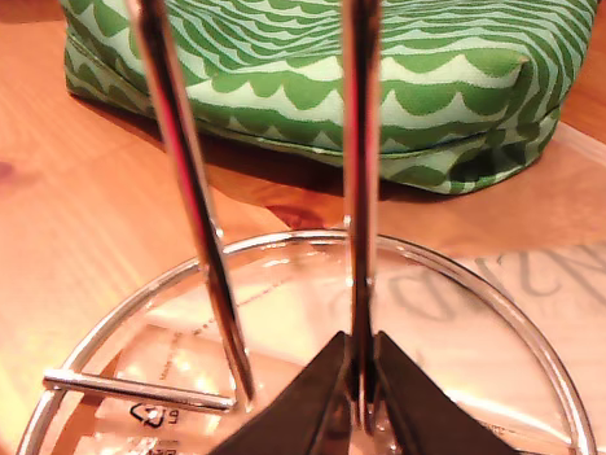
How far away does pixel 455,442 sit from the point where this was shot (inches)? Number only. 3.3
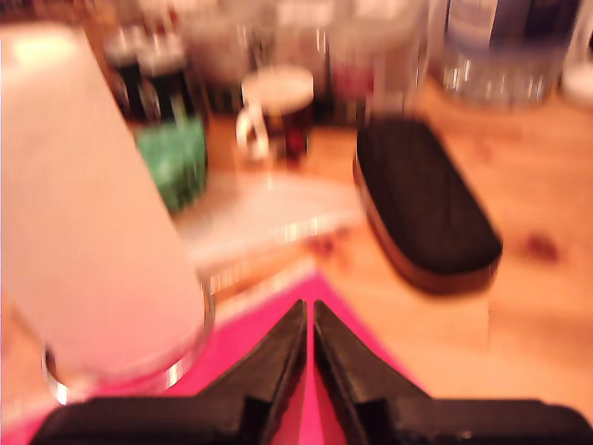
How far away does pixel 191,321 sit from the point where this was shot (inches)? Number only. 12.4
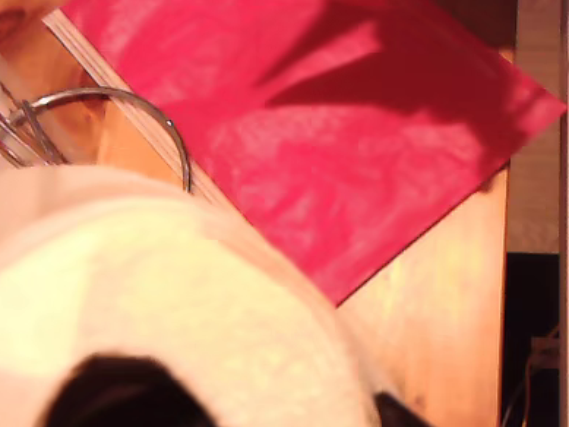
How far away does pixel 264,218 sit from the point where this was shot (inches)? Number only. 13.7
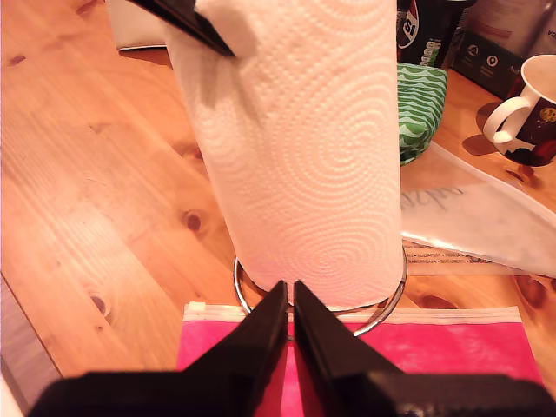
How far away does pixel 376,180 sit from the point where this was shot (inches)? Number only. 7.9
